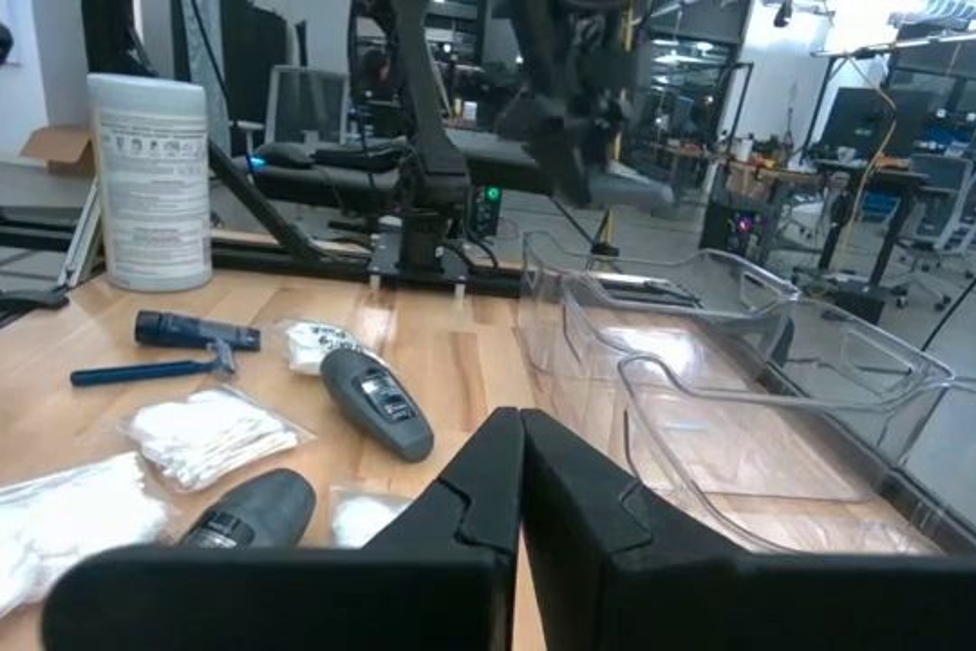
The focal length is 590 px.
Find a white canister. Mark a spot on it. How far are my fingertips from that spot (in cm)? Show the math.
Where the fingertips would meet: pixel (529, 429), depth: about 10.9 cm
White canister: pixel (149, 111), depth: about 55.8 cm
Ahead = object depth - fingertip depth = 55.8 - 10.9 = 44.9 cm
Right of the fingertips: about -32.1 cm
Down from the fingertips: about -22.8 cm
Straight-line distance = sqrt(ahead^2 + right^2 + down^2) = sqrt(44.9^2 + (-32.1)^2 + (-22.8)^2) = 59.7 cm
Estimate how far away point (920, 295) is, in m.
4.720
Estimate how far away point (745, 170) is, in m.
5.087
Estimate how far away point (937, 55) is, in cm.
458.6
